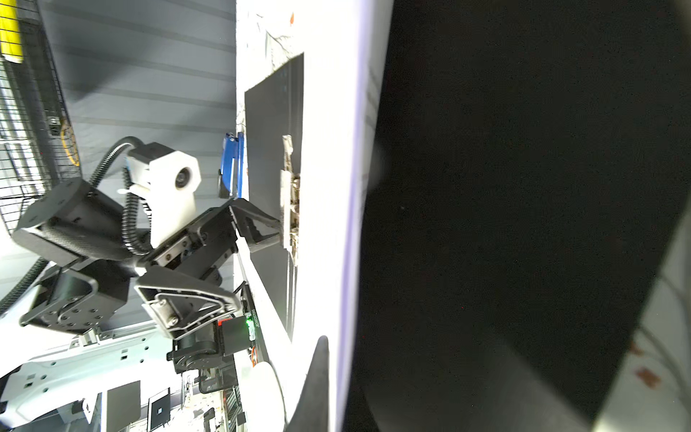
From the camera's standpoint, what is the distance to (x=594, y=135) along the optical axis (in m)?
0.064

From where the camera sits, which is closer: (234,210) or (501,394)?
(501,394)

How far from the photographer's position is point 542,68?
0.073 meters

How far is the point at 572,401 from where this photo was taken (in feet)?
0.239

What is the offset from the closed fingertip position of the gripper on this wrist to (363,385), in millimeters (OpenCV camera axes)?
(22, 64, 76)

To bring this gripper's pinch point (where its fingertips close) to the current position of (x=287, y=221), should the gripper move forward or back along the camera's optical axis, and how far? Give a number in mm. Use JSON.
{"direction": "forward", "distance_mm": 168}

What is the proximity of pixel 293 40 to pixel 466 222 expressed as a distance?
9.42 inches

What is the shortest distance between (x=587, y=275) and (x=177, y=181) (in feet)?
0.879

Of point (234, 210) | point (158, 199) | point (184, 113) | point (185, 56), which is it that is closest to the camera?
point (158, 199)

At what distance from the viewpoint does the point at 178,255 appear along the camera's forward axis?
0.791ft

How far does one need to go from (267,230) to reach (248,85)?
0.872ft

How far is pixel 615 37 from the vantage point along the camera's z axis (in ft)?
0.198

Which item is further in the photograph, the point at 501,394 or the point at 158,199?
the point at 158,199

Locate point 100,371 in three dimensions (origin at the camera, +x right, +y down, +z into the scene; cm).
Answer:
(-36.3, 23.5, 37.8)

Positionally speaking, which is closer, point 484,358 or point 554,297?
point 554,297

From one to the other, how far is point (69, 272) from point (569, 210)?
38.6 centimetres

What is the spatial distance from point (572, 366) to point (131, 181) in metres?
0.297

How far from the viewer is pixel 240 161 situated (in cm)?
51.9

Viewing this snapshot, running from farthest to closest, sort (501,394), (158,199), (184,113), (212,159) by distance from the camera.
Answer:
(212,159)
(184,113)
(158,199)
(501,394)

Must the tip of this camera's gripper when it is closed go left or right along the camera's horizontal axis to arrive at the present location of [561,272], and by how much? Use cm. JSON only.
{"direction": "right", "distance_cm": 7.0}

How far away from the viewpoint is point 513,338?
0.281 feet

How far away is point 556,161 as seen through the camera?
71 mm

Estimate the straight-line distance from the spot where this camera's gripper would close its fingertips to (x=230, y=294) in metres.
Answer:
0.128

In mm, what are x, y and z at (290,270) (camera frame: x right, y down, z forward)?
(-52, 68, 294)

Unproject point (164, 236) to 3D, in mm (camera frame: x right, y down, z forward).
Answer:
(-162, 23, 234)

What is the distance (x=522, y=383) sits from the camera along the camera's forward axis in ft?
0.276

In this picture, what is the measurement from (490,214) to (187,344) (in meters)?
0.499
